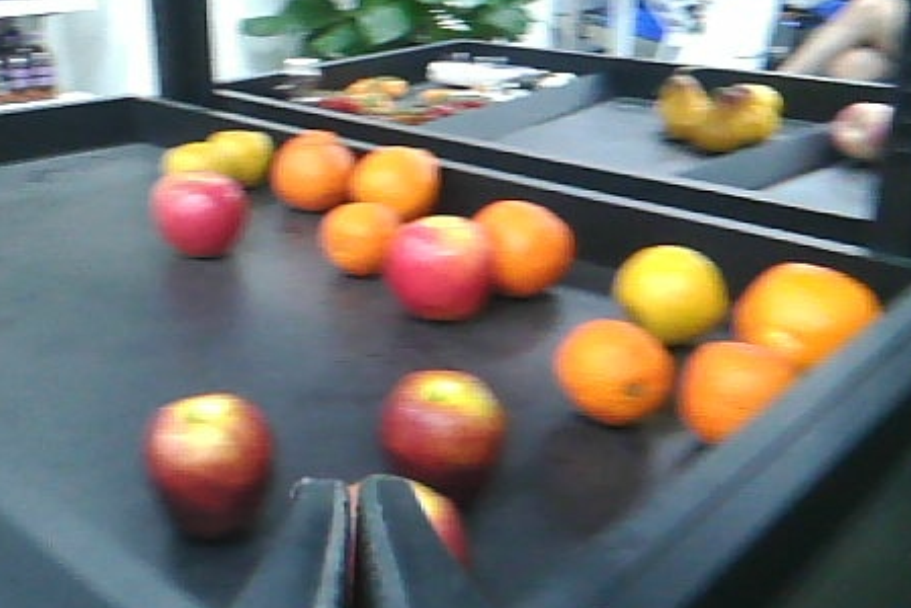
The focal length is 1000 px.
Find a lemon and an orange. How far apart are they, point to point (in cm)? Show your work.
Lemon: pixel (671, 290), depth ≈ 81.2 cm
Orange: pixel (614, 367), depth ≈ 69.2 cm
Offset in the image plane ≈ 9.5 cm
Depth offset = 81.2 - 69.2 = 12.0 cm
Total distance = √(offset in the image plane² + depth offset²) = √(9.5² + 12.0²) = 15.3 cm
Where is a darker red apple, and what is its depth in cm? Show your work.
Location: (199, 205)
Edge pixels: (152, 214), (247, 214)
Span in the image = 247 - 152 = 95 px
Real span ≈ 9.7 cm
Distance = focal length · real span / span in the image = 1000 · 9.7 / 95 = 102.1 cm
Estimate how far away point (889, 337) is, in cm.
70.4
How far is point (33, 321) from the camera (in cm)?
89.9
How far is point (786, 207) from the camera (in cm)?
99.5
